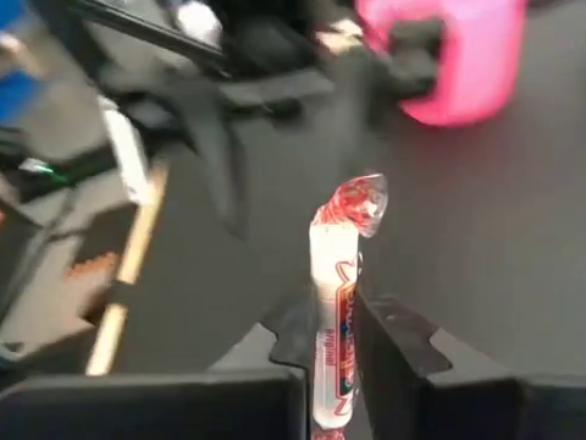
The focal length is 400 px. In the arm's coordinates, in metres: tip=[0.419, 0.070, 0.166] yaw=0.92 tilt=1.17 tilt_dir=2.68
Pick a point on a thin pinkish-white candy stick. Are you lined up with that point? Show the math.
Thin pinkish-white candy stick: pixel (336, 281)
Spot straight below the gripper: (340, 290)
Gap right in the image: about 0.002 m
Gap up in the image: about -0.005 m (as if seen from straight overhead; perspective puts the point's pixel above the landing spot)
Image right, in the arm's axes = (cos(yaw), sin(yaw)) = (cos(0.92), sin(0.92)) = (0.606, 0.796)
Image up, in the arm's axes = (-sin(yaw), cos(yaw)) = (-0.796, 0.606)
Move = gap right * image right + gap up * image up = 0.002 * (0.606, 0.796) + (-0.005) * (-0.796, 0.606) = (0.005, -0.001) m
New position = tip + move = (0.419, 0.070) + (0.005, -0.001) = (0.424, 0.069) m
Length of the move = sqrt(0.005^2 + (-0.001)^2) = 0.005 m
Lined up (within 0.02 m)? 0.005 < 0.02, so yes
